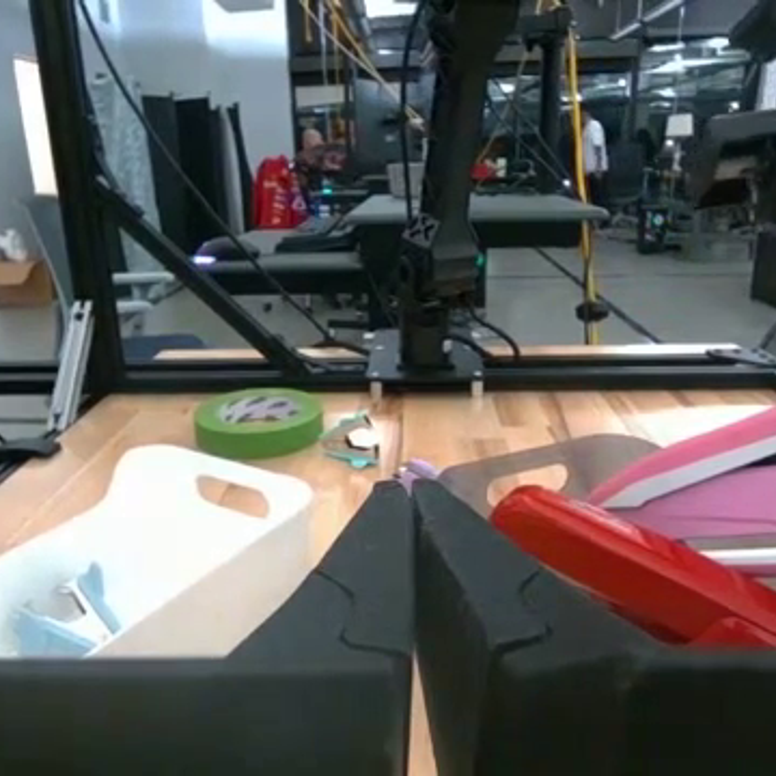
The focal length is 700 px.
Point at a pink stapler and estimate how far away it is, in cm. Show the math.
Position in the image: (690, 492)
Edges: (725, 428), (764, 533)
Size in pixels = √((764 − 725)² + (533 − 428)²) = 112 px
Actual size ≈ 5.0 cm
Depth = focal length × actual size ÷ size in pixels = 700 × 5.0 ÷ 112 = 31.2 cm
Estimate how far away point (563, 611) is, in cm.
6.5
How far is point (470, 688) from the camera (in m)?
0.07
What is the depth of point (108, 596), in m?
0.39
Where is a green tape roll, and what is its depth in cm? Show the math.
Position in the image: (259, 421)
Edges: (195, 423), (322, 423)
Size in pixels = 322 − 195 = 127 px
Actual size ≈ 11.3 cm
Depth = focal length × actual size ÷ size in pixels = 700 × 11.3 ÷ 127 = 62.3 cm
